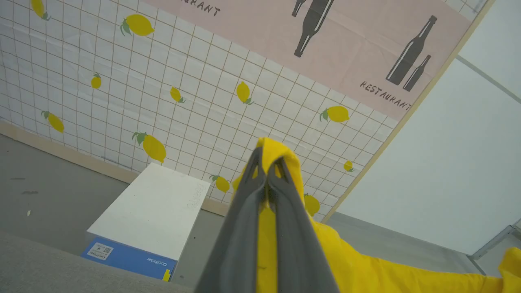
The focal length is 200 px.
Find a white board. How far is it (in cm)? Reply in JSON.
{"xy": [147, 221], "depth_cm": 51.1}
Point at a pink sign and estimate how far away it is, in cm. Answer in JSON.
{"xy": [371, 46], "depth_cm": 50.8}
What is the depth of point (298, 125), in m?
0.607
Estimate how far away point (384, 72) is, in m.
0.536
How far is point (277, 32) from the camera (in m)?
0.498
